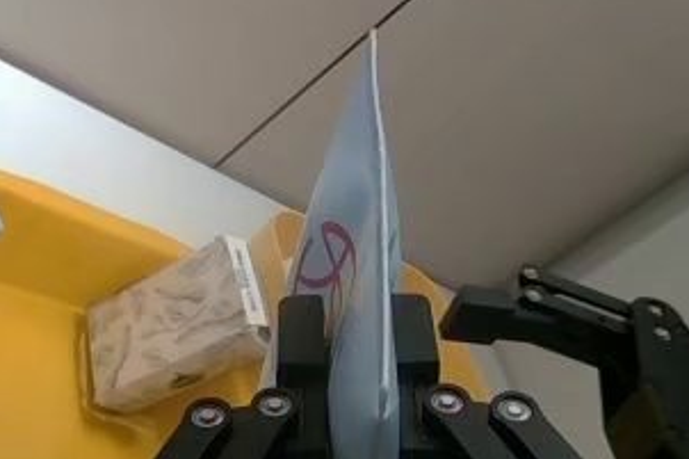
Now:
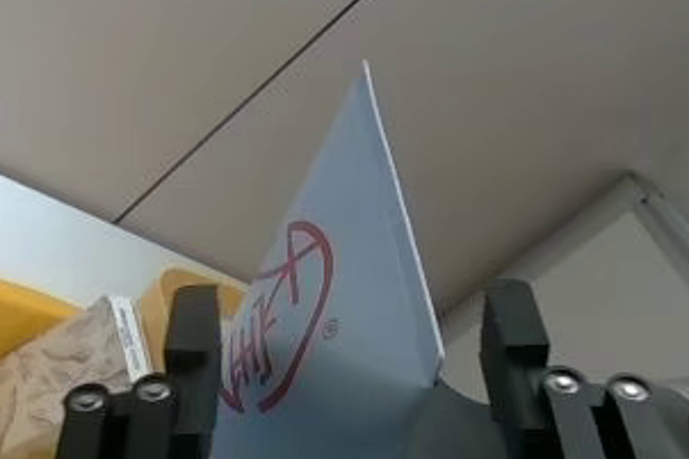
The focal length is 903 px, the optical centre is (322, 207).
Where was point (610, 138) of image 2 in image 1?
out of view
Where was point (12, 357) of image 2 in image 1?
[125, 294]
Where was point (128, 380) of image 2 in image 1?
[245, 323]
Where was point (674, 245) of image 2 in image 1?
out of view
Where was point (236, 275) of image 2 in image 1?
hidden
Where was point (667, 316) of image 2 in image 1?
out of view
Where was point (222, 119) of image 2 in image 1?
[330, 64]
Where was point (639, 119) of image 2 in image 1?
out of view
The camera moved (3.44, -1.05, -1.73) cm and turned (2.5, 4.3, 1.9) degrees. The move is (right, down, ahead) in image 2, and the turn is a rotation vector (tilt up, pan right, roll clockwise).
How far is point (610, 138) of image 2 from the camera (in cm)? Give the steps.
Match in image 1: out of view, so can't triangulate
Depth by eye ≈ 105.1 cm
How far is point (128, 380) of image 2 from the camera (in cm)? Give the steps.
Match in image 1: (245, 323)
Lens distortion: small
Without the rotation = (245, 323) rotated by (-2.5, -4.3, -1.9) degrees = (180, 368)
Disparity in x = 180 - 128 = 52 px
Pixels from centre = 180 - 322 = -142 px
Depth = (focal length * move right - pixels from centre * move ahead) / disparity = (903 * 3.44 - (-142) * (-1.73)) / 52 = (3106.32 - 245.66) / 52 = 2860.66 / 52 = 55.0 cm
